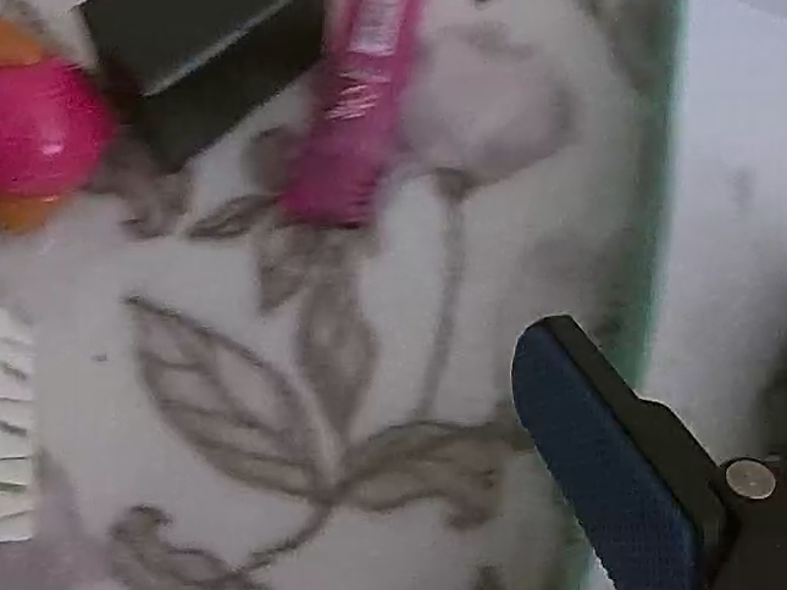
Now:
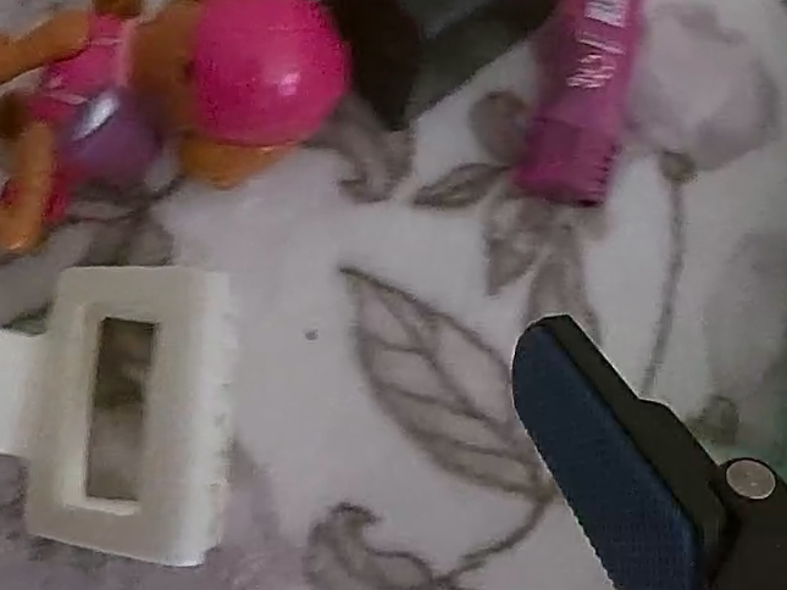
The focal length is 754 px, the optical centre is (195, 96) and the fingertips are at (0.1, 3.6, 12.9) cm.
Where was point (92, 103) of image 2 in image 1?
out of view
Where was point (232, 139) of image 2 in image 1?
[14, 191]
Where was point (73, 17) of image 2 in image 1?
out of view
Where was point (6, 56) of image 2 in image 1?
out of view
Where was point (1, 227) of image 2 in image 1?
out of view
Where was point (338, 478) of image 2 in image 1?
[132, 482]
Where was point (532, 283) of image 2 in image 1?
[305, 303]
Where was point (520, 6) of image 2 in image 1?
[286, 49]
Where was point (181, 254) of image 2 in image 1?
out of view
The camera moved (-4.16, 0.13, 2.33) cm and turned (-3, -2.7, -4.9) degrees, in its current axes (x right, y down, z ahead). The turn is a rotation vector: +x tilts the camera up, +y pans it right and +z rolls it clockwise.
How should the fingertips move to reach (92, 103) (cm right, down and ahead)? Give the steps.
Same point in image 1: out of view, so can't triangulate
Depth ≈ 14.6 cm
Right of the camera = (x - centre x) · depth / focal length = (92 - 195) · 14.6 / 754 = -2.0 cm
Down from the camera = (y - centre y) · depth / focal length = (103 - 96) · 14.6 / 754 = 0.1 cm
Offset = (right, down, depth) - fingertips = (-2.0, 0.1, 14.6) - (0.1, 3.6, 12.9) = (-2.1, -3.5, 1.7) cm
Between the fingers? no
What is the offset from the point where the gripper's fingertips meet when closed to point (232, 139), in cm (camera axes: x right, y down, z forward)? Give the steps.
Same point in image 1: (14, 191)
Lens distortion: small
With the camera's turn undone = (14, 191) rotated by (3, 2.7, 4.9) degrees = (46, 136)
Parallax in x = 46 - 232 = -186 px
Pixels from centre = 46 - 195 = -149 px
Depth = (focal length · move right - pixels from centre · move ahead) / parallax = (754 · (-4.16) - (-149) · 2.33) / (-186) = (-3136.64 - (-347.17)) / (-186) = -2789.47 / (-186) = 15.0 cm
Right of the camera = (x - centre x) · depth / focal length = (232 - 195) · 15.0 / 754 = 0.7 cm
Down from the camera = (y - centre y) · depth / focal length = (139 - 96) · 15.0 / 754 = 0.9 cm
Offset = (right, down, depth) - fingertips = (0.7, 0.9, 15.0) - (0.1, 3.6, 12.9) = (0.6, -2.7, 2.1) cm
Between the fingers? no
